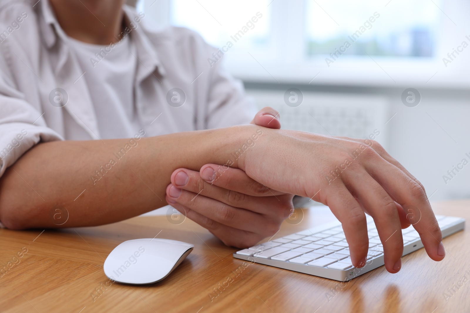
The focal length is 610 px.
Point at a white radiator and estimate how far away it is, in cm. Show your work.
Location: (331, 113)
Endpoints: (246, 92), (386, 120)
Size in pixels = sqrt((386 - 246)**2 + (120 - 92)**2) = 143 px
True size ~ 48.3 cm
Depth = focal length * true size / size in pixels = 610 * 48.3 / 143 = 206.0 cm
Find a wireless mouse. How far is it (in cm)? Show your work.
Location: (145, 260)
Endpoints: (104, 269), (193, 248)
Size in pixels = sqrt((193 - 104)**2 + (269 - 248)**2) = 91 px
True size ~ 9.5 cm
Depth = focal length * true size / size in pixels = 610 * 9.5 / 91 = 63.7 cm
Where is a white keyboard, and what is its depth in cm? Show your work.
Location: (333, 249)
Endpoints: (235, 256), (463, 228)
Size in pixels = sqrt((463 - 235)**2 + (256 - 228)**2) = 230 px
True size ~ 26.4 cm
Depth = focal length * true size / size in pixels = 610 * 26.4 / 230 = 70.0 cm
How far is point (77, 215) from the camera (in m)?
0.781
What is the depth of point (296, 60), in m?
2.246
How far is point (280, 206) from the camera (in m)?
0.761
